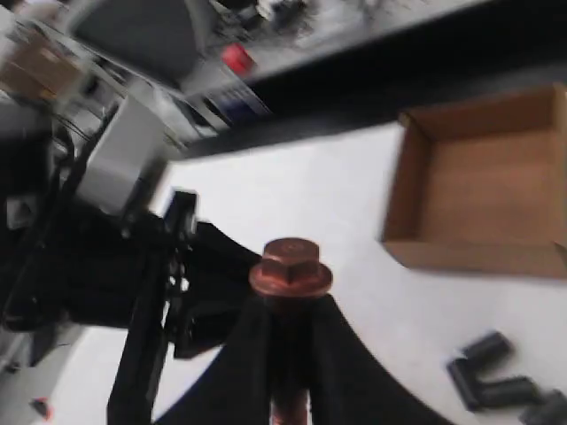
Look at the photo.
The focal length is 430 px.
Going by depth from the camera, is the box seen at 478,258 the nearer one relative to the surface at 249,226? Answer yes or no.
yes
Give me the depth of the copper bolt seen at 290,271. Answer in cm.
9.4 centimetres, roughly.
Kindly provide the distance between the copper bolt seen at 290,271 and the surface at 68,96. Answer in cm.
approx 194.9 centimetres
